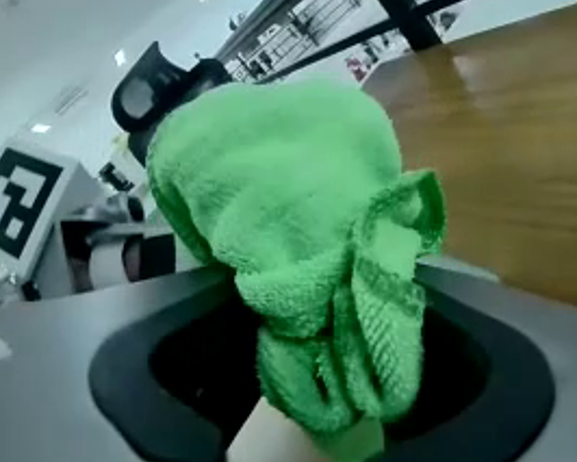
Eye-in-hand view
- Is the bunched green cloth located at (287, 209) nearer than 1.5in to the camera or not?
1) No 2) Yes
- 1) No
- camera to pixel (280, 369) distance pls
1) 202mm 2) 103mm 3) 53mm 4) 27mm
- 2) 103mm
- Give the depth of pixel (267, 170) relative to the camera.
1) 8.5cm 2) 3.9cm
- 1) 8.5cm
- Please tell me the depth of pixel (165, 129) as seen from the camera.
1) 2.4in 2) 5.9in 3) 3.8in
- 3) 3.8in
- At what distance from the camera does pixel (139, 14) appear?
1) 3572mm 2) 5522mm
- 1) 3572mm
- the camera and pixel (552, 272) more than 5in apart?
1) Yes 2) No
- 1) Yes
